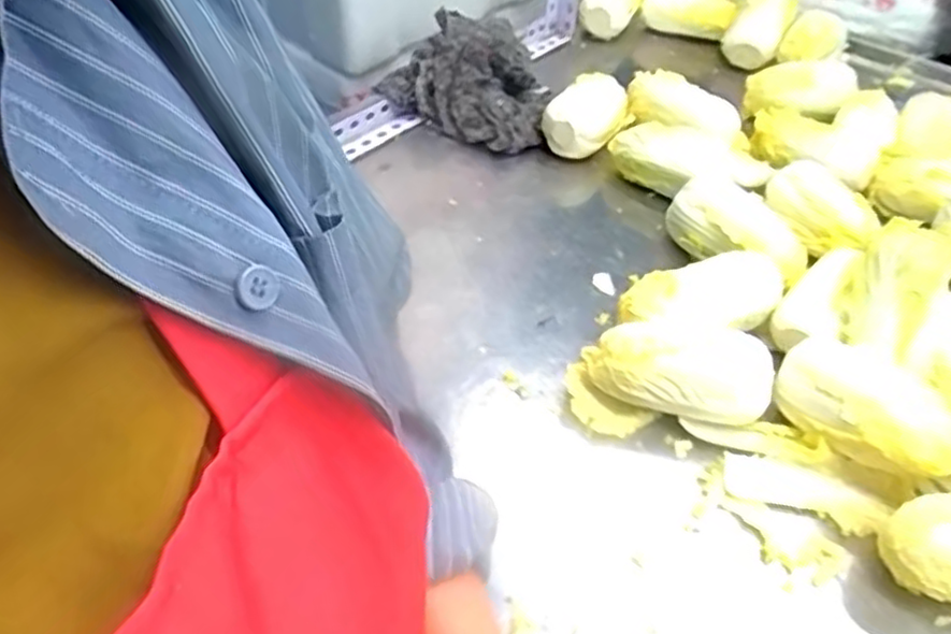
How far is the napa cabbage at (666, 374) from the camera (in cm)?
57.5
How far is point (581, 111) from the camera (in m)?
0.81
